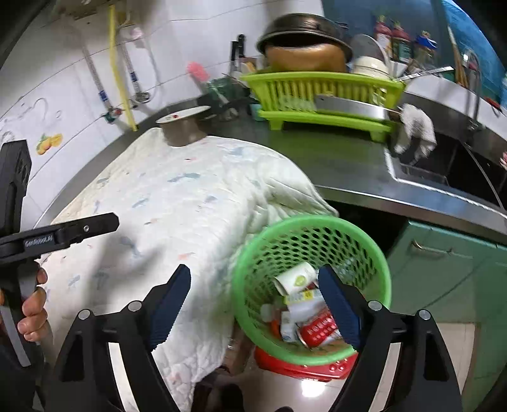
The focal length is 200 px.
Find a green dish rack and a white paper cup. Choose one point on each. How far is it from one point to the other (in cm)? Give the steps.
Green dish rack: at (285, 95), depth ≈ 43.8 cm
White paper cup: at (293, 280), depth ≈ 40.3 cm
Offset in the image plane ≈ 45.9 cm
Depth offset = 43.8 - 40.3 = 3.5 cm
Straight-line distance = √(offset in the image plane² + depth offset²) = √(45.9² + 3.5²) = 46.0 cm
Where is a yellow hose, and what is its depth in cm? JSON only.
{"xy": [132, 125], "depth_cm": 56.4}
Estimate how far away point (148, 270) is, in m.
0.272
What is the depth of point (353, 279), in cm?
37.8
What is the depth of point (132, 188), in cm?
46.4
